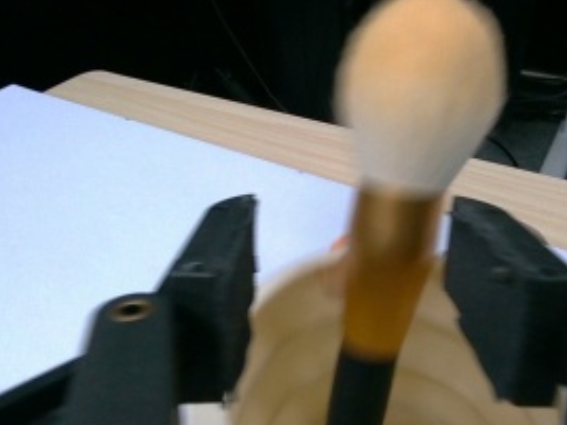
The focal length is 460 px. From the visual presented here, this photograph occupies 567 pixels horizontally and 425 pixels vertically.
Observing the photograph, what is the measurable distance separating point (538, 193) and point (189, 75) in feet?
3.919

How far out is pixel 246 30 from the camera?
1364 mm

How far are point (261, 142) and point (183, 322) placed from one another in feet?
1.140

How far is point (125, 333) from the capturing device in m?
0.063

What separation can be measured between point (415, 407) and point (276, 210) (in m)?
0.158

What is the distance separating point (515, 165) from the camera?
4.558 ft

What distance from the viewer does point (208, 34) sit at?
133.1 centimetres

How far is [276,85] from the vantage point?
1.445m

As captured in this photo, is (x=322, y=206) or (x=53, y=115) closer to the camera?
(x=322, y=206)

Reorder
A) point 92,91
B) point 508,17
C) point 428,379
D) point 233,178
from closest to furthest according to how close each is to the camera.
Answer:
point 428,379, point 233,178, point 92,91, point 508,17

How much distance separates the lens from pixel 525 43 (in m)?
1.218

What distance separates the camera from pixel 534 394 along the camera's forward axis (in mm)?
74

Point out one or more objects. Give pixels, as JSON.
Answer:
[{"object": "brush", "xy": [419, 79]}]

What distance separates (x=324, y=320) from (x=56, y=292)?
7.55 inches

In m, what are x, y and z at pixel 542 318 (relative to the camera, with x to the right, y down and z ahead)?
(0.040, 0.016, 0.069)

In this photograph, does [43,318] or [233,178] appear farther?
[233,178]

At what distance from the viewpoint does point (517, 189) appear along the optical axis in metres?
0.322

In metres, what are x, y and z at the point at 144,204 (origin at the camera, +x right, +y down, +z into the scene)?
(-0.099, -0.006, 0.336)
